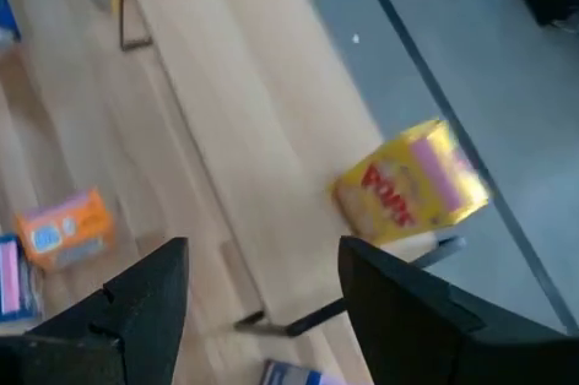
<question>how far r the fingers from the blue box at 0,299
Answer in millimeters.</question>
<answer>From the fingertips, the distance to the blue box at 0,299 comes to 290 millimetres.</answer>
<question>How far must you still advance to be level with the orange box at 66,231? Answer in millimeters.</question>
<answer>Only counting the approach direction, the orange box at 66,231 is forward of the fingertip plane by 210 millimetres.</answer>
<question>How much does the wrist need to advance for the fingertips to be even with the yellow cereal box at 412,190? Answer in millimeters.</question>
<answer>Measured along the approach axis, the fingertips are short of the yellow cereal box at 412,190 by 181 millimetres.</answer>
<question>Is it a move to the right to line the TCP up with the yellow cereal box at 412,190? True or false?</question>
<answer>True</answer>
<question>teleop check: sideways distance from claw to the orange box at 66,231? Answer in millimeters.</question>
<answer>Measured left/right from the fingertips, the orange box at 66,231 sits 153 millimetres to the left.</answer>
